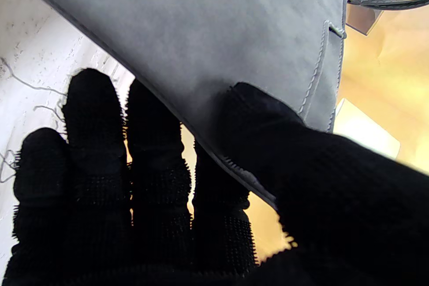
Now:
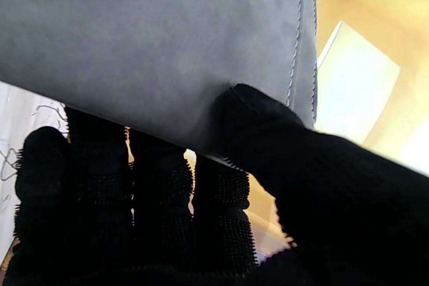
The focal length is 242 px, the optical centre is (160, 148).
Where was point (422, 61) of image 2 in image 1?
[421, 139]
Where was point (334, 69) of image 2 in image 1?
hidden
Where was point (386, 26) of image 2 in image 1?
[385, 105]
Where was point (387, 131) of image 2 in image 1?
hidden
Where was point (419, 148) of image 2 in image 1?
hidden
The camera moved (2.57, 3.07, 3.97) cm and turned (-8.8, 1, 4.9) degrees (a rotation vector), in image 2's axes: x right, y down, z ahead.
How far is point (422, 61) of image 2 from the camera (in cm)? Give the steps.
Match in image 1: (421, 139)
Lens distortion: too large to triangulate
Depth: about 50.1 cm
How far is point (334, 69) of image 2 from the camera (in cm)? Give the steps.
Match in image 1: hidden, so can't triangulate
Depth: about 50.0 cm
